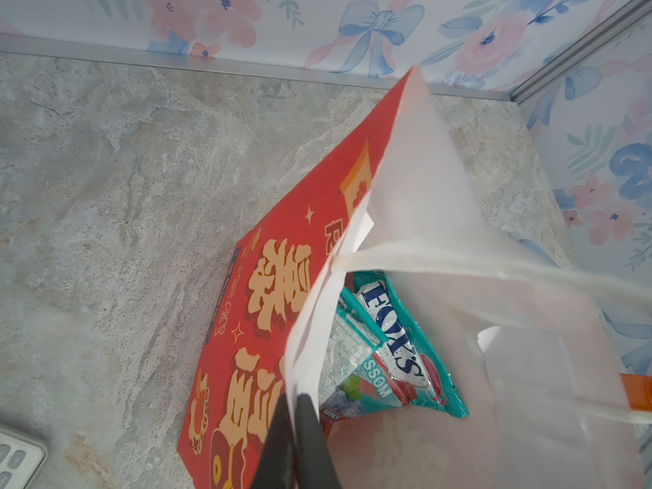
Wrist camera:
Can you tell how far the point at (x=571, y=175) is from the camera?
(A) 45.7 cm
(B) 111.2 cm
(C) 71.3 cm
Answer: C
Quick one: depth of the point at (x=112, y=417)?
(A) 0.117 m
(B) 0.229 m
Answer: B
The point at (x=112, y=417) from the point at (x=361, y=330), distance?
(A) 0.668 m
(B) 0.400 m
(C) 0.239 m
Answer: C
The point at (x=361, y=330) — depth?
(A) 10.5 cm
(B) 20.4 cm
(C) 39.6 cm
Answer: B
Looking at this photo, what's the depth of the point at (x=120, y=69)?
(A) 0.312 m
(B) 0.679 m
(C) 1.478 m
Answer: A
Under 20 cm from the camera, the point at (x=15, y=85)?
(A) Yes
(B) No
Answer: B
